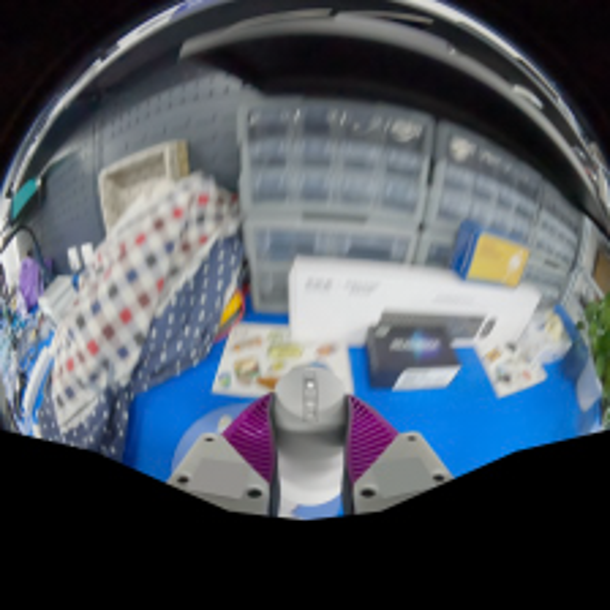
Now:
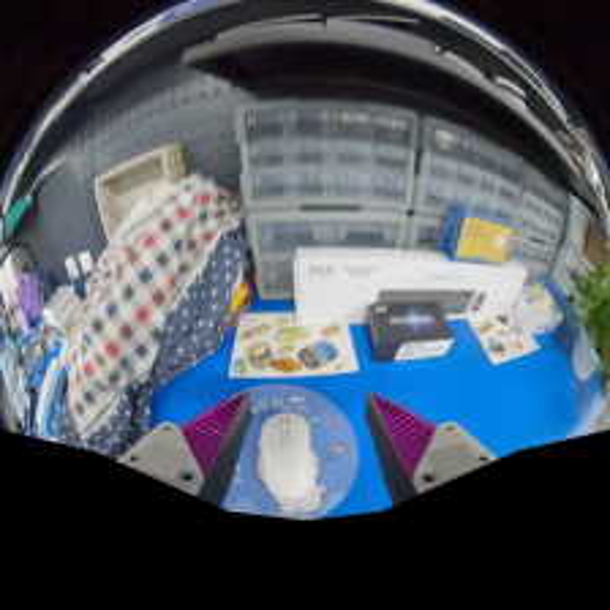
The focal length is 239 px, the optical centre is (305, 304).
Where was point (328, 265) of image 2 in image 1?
[327, 279]
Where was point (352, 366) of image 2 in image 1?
[346, 391]
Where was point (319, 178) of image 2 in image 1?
[324, 184]
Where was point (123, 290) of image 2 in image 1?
[109, 287]
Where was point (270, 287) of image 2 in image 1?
[266, 298]
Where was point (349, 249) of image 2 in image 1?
[352, 263]
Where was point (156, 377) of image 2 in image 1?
[137, 381]
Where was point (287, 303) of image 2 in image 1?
[283, 317]
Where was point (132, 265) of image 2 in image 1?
[120, 263]
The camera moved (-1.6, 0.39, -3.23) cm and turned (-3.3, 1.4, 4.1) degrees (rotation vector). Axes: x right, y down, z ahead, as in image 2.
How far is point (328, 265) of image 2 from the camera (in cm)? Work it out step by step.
Same point in image 1: (327, 279)
Lens distortion: small
With the camera's turn undone = (327, 279) rotated by (3.3, -1.4, -4.1) degrees = (319, 264)
Disparity in x = 319 - 328 = -9 px, too small to triangulate
Estimated depth ~ 36.7 cm
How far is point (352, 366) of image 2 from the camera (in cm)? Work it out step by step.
Same point in image 1: (346, 391)
Lens distortion: small
With the camera's turn undone = (346, 391) rotated by (3.3, -1.4, -4.1) degrees = (345, 373)
Disparity in x = 345 - 352 = -7 px, too small to triangulate
Estimated depth ~ 37.1 cm
